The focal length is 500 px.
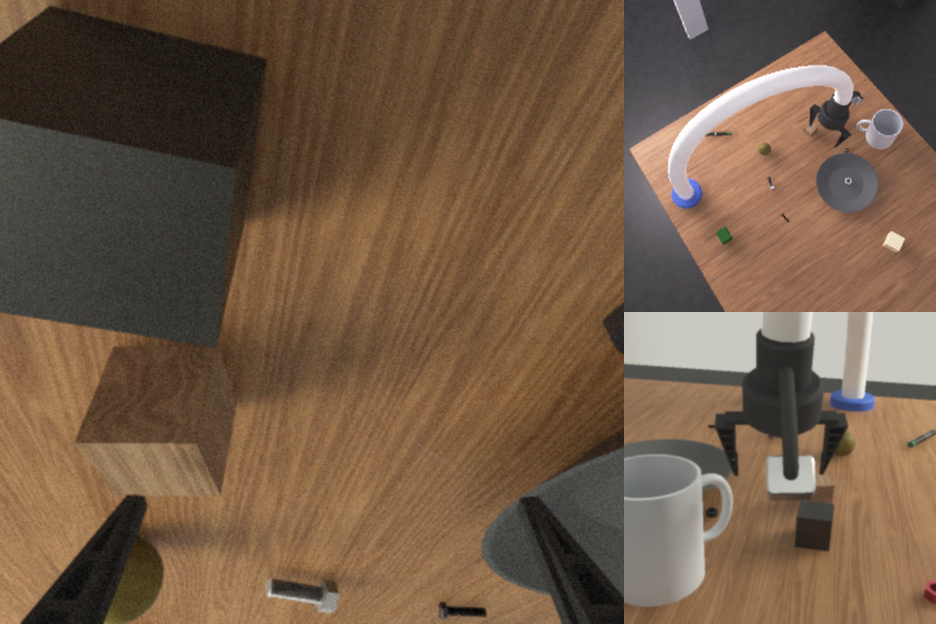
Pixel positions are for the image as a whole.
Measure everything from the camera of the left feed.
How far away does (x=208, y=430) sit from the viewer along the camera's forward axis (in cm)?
13.6

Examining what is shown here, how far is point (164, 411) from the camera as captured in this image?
0.434 feet

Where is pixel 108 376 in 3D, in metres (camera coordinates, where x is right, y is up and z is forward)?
(-0.057, -0.018, 0.142)

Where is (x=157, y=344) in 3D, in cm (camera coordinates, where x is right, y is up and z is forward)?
(-4.5, -0.9, 14.7)

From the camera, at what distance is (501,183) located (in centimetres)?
10.3

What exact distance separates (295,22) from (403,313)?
0.07 meters

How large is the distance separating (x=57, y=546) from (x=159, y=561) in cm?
7.2

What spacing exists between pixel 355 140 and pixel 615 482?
17.5 centimetres

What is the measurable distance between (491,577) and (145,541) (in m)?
0.20

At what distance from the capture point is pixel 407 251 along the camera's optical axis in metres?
0.12

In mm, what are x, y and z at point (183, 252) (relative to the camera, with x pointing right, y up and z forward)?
(-19, 9, 73)

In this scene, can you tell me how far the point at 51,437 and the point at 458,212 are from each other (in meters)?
0.17

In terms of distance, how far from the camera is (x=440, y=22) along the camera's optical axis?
8.2cm

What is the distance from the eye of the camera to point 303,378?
157mm

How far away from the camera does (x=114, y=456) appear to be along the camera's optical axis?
13.2 centimetres

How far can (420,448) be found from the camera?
0.19m

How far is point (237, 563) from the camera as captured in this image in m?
0.29
